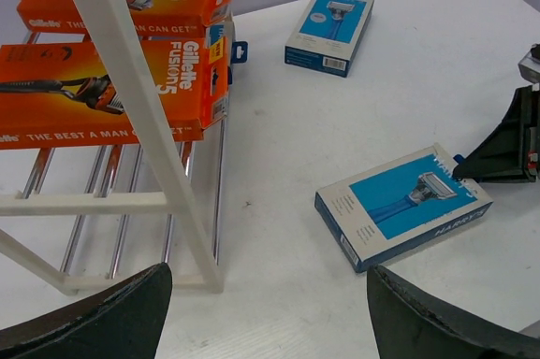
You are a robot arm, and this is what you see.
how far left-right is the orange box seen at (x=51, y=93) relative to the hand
179 millimeters left
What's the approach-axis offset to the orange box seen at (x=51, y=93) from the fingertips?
178 millimeters
